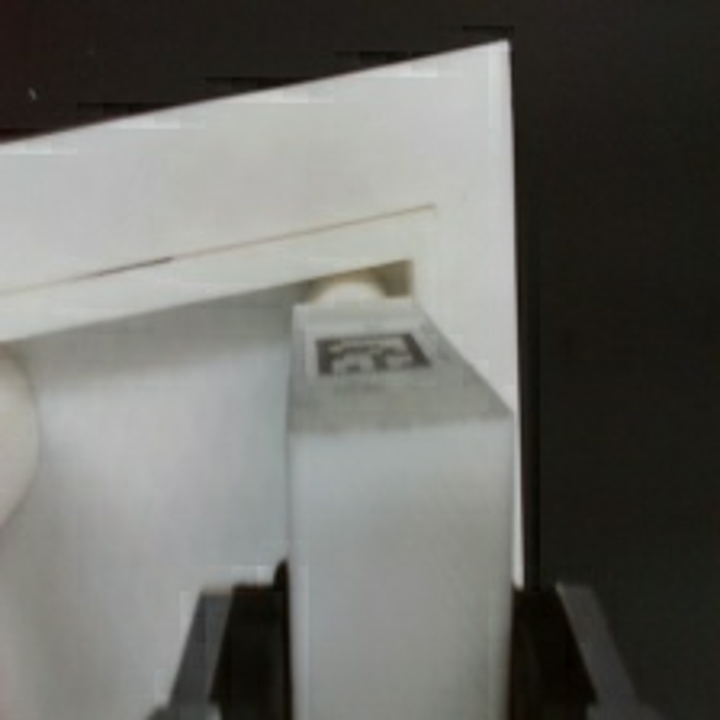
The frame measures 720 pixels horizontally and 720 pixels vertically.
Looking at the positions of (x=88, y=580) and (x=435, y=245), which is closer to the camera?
(x=435, y=245)

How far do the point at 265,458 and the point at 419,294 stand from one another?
0.211 feet

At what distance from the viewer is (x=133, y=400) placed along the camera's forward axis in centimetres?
16.4

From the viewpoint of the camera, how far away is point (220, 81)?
15.3 centimetres

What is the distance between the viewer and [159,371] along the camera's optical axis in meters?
0.163

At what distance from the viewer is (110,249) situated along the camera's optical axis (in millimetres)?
130

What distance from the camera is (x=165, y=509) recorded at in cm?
17.0

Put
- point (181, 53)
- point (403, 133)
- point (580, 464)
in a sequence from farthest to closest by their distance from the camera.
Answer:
point (580, 464) → point (181, 53) → point (403, 133)

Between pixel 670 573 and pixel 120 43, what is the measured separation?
207 millimetres

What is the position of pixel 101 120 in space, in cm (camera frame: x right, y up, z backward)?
(-7.9, 3.9, -15.3)

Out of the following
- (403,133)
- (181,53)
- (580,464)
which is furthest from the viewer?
(580,464)

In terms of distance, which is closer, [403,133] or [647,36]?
[403,133]

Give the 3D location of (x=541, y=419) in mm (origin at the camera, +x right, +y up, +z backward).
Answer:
(60, -12, -173)

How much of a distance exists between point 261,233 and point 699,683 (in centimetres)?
18.4

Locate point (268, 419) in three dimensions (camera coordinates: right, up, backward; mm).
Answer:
(-32, -12, -167)

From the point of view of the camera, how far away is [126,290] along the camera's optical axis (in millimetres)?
132

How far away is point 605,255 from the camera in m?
0.167

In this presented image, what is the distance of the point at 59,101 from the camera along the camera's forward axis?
0.497ft

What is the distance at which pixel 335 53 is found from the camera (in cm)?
15.4

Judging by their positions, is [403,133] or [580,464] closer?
[403,133]

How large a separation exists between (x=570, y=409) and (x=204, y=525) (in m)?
0.126

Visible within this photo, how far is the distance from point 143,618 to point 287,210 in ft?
0.330
